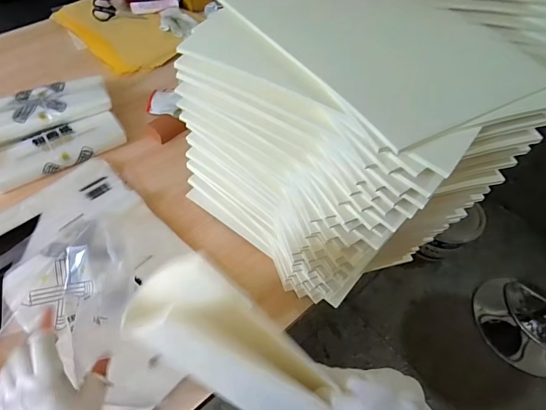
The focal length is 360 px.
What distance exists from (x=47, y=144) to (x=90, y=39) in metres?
0.460

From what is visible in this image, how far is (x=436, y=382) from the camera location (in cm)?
146.2

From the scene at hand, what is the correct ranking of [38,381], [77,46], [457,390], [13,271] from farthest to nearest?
[457,390]
[77,46]
[13,271]
[38,381]

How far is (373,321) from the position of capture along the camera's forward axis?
4.889 feet

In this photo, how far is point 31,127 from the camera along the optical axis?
28.32 inches

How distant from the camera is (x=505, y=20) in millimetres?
671

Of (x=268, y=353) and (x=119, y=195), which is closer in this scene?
(x=268, y=353)

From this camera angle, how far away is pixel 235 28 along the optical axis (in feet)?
1.530

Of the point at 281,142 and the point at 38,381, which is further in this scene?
the point at 281,142

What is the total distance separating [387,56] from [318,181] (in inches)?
9.53

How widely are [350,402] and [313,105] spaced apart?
30.1 centimetres

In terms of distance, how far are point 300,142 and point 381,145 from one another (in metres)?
0.113

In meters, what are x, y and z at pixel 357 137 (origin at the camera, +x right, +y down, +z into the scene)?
(0.082, -0.068, 0.388)

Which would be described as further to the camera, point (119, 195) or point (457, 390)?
point (457, 390)

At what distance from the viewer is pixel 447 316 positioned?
1.511m

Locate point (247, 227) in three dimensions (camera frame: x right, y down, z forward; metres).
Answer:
(-0.051, 0.042, 0.686)

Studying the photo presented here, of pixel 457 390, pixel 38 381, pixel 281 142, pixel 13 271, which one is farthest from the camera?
pixel 457 390

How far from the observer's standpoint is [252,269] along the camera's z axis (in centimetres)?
68.5

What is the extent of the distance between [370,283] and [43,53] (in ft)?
4.559

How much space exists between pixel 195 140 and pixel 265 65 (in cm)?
24.1

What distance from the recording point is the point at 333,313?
58.24 inches

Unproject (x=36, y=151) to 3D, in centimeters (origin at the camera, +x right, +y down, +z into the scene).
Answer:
(-50.7, -11.4, 72.0)

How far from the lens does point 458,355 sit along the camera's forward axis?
4.763 feet
